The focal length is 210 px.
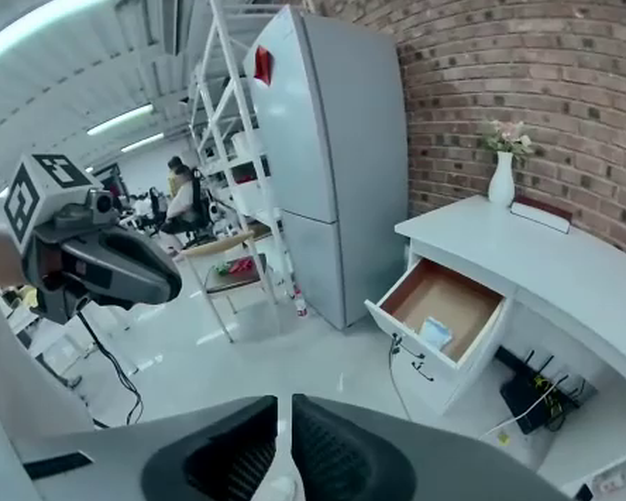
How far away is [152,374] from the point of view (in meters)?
1.083

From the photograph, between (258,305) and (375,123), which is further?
(258,305)

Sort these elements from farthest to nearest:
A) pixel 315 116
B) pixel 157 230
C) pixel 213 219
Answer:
1. pixel 157 230
2. pixel 213 219
3. pixel 315 116

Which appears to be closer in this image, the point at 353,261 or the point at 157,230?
the point at 353,261

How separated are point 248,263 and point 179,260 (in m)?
2.228

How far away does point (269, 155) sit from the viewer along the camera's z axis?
1220 millimetres

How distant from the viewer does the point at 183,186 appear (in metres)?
2.747

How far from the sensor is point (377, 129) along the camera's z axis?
0.991 m

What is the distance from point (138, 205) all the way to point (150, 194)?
0.410 metres

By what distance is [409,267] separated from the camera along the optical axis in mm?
733

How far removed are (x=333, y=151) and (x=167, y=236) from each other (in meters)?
3.121

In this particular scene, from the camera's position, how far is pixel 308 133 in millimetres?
865

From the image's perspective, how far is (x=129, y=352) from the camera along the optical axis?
4.197 feet

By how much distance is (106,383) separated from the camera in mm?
983

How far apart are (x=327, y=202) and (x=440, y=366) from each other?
2.440 ft

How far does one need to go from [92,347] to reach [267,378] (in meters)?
1.927

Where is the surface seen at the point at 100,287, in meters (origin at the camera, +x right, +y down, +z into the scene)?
(-0.180, 0.024, 0.129)

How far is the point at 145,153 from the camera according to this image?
4.434 m

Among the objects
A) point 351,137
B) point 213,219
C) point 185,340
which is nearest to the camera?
point 351,137

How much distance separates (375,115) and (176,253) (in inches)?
132.31

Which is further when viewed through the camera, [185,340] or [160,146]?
[160,146]

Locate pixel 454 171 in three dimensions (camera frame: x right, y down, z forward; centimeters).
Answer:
(74.8, -43.1, 104.5)

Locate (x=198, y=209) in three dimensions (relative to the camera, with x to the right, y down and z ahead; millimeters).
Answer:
(-1702, -664, 2956)
